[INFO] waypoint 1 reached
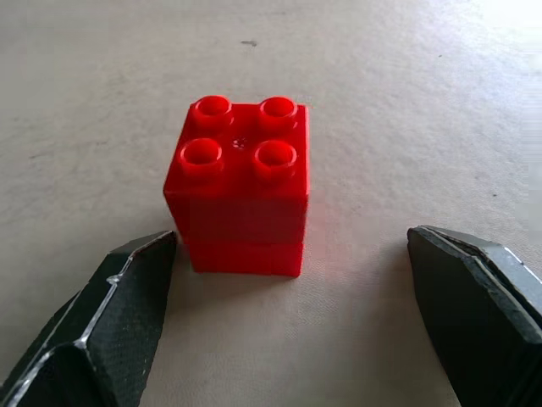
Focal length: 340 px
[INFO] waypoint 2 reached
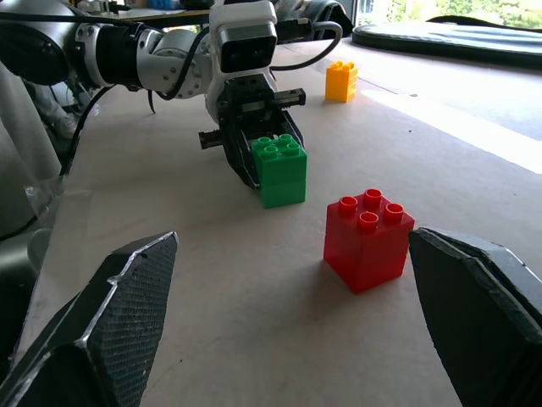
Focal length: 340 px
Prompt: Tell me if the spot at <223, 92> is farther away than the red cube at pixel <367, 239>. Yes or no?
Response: Yes.

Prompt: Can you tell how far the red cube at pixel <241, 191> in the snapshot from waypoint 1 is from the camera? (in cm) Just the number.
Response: 7.4

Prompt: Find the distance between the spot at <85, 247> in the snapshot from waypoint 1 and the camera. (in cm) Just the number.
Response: 10.4

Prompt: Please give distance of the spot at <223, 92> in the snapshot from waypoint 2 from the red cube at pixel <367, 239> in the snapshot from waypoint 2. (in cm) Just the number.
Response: 18.8

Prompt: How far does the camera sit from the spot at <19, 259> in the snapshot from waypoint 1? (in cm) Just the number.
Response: 10.2

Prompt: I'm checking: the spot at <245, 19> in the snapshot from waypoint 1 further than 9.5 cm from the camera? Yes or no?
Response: Yes.

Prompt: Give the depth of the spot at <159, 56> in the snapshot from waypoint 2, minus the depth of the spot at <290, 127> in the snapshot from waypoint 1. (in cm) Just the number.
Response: 25.1

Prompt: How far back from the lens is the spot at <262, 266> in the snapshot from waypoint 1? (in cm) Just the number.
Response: 9.3

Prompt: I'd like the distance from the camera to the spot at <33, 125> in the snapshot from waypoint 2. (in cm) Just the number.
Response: 77.6

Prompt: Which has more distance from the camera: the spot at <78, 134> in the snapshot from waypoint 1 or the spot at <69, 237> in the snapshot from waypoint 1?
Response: spot at <78, 134> in the snapshot from waypoint 1

